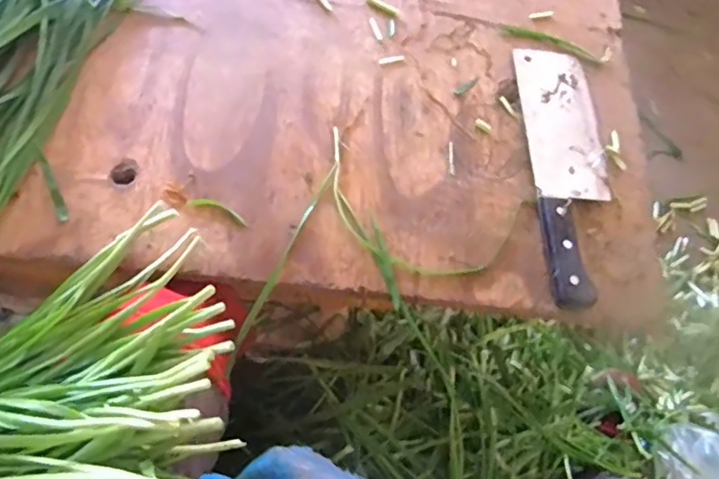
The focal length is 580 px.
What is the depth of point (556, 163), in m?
0.496
